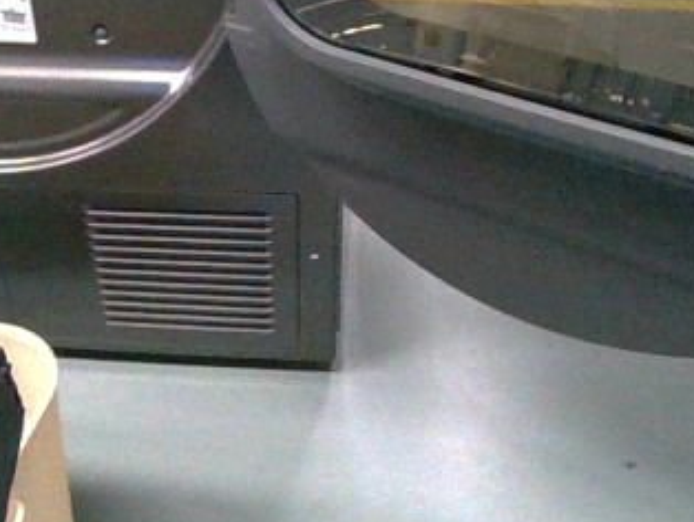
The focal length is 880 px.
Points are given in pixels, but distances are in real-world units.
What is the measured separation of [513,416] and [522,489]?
0.090 meters

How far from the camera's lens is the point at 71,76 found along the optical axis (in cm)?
64.8

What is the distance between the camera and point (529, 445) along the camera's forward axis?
0.814m

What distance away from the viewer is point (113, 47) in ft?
2.094

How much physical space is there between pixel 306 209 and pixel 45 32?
9.68 inches

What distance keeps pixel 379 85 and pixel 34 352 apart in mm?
264

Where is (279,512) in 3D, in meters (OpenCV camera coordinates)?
(-0.056, 0.202, 0.739)

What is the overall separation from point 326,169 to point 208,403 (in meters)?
0.373

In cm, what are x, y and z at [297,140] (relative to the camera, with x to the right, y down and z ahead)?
(-3.1, -7.5, 54.2)

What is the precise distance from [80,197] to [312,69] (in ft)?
0.990

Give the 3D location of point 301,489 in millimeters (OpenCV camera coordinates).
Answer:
(-39, 190, 761)

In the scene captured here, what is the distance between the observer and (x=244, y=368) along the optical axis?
89.1 cm

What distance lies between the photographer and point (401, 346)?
92.8 cm

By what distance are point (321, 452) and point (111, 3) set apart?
425 mm

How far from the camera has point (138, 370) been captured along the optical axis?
2.897ft

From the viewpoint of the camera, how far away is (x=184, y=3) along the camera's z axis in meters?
0.618

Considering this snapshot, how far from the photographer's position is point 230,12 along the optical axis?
19.95 inches

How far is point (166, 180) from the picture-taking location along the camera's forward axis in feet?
2.307
